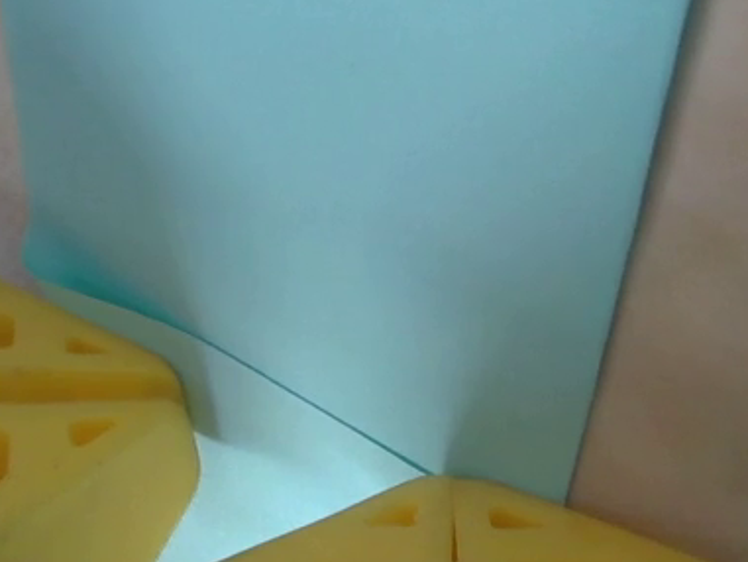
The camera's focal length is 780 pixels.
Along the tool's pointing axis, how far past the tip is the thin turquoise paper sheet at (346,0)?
about 0.3 inches
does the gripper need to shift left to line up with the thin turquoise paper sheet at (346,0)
yes
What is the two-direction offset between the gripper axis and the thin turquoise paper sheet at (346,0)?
left: 0.5 inches; up: 2.3 inches
